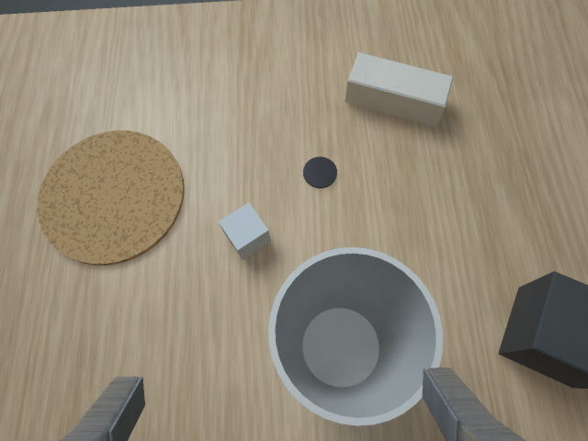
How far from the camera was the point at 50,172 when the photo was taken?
32.6cm

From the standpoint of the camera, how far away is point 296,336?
254mm

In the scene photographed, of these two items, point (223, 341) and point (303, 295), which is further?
point (223, 341)

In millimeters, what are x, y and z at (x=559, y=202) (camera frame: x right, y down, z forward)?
(187, -13, 312)

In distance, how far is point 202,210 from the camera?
0.317 m

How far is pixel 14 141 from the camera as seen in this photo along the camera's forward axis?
0.341 m

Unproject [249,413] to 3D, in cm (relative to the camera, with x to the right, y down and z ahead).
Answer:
(-2.7, 11.8, 26.9)

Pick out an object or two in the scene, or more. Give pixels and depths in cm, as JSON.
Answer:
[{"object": "coaster", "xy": [110, 197], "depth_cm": 31.8}, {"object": "cube", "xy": [245, 231], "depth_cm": 28.5}, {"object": "coin", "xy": [320, 172], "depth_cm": 32.3}, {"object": "block", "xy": [398, 89], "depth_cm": 31.5}, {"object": "cup", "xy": [355, 335], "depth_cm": 28.0}]

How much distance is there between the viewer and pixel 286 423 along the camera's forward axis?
26.7 centimetres

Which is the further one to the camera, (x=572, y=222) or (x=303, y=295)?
(x=572, y=222)

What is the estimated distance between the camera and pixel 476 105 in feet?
1.121

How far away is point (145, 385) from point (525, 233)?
0.888 ft

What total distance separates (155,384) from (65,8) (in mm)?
1516

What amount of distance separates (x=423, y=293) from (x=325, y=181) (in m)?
0.138

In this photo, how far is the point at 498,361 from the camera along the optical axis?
0.906 feet

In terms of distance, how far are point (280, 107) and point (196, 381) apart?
208mm

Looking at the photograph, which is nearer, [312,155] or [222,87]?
[312,155]

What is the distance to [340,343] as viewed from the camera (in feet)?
0.914
